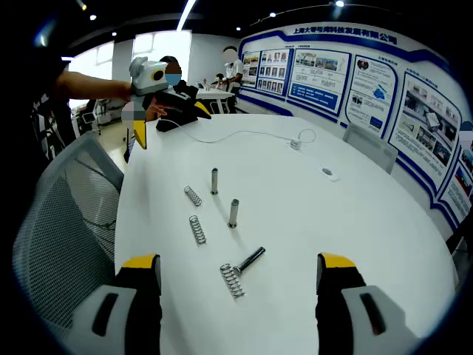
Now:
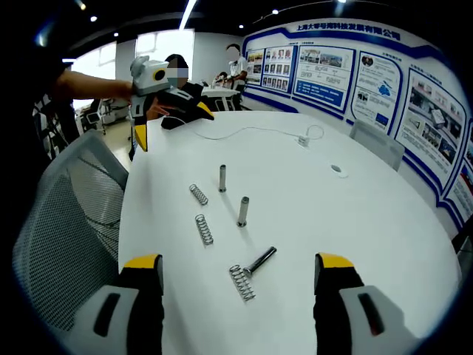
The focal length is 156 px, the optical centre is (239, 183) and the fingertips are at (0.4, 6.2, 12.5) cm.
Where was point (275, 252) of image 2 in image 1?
[264, 252]
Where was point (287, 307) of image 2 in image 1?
[276, 305]
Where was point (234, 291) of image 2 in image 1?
[225, 289]
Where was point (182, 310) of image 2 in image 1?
[179, 309]
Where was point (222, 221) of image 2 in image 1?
[214, 222]
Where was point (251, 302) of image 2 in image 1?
[241, 299]
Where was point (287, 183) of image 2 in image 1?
[278, 186]
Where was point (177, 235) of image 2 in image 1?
[171, 235]
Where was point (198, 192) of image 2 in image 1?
[192, 194]
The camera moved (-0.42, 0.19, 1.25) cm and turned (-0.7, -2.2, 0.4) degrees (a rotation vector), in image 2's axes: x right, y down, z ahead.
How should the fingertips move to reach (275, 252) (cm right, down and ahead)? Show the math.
In image 1: (264, 252)
Lens distortion: small
Corrected for the turn = (264, 252) rotated by (0.7, 2.2, -0.4) degrees = (271, 250)
Parallax in x = 271 - 275 = -4 px, too small to triangulate
Depth ≈ 21.7 cm
Right of the camera ≈ 5.5 cm
Down from the camera ≈ 10.6 cm
Offset = (right, down, depth) - fingertips = (5.5, 10.6, 21.7) - (0.4, 6.2, 12.5) = (5.1, 4.4, 9.2) cm
Between the fingers? no
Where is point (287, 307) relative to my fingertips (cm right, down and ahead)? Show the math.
In image 1: (276, 305)
Lens distortion: too large to triangulate
Depth ≈ 14.9 cm
Right of the camera ≈ 6.3 cm
Down from the camera ≈ 16.2 cm
Offset = (right, down, depth) - fingertips = (6.3, 16.2, 14.9) - (0.4, 6.2, 12.5) = (5.9, 10.0, 2.4) cm
Between the fingers? no
